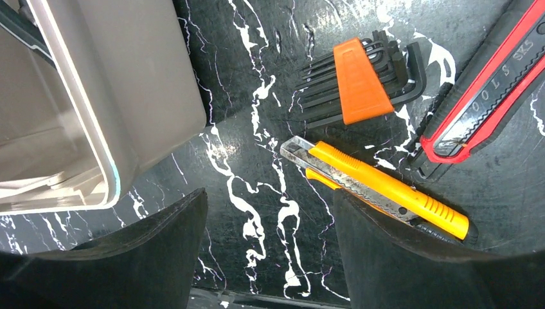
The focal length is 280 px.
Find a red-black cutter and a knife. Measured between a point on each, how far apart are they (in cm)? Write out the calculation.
Red-black cutter: at (482, 89), depth ≈ 14.5 cm
Knife: at (385, 187), depth ≈ 18.4 cm
Offset in the image plane ≈ 6.5 cm
Depth offset = 18.4 − 14.5 = 3.9 cm
Distance = √(offset in the image plane² + depth offset²) = √(6.5² + 3.9²) = 7.6 cm
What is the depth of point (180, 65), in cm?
19.8
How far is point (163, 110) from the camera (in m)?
0.176
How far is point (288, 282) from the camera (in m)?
0.267
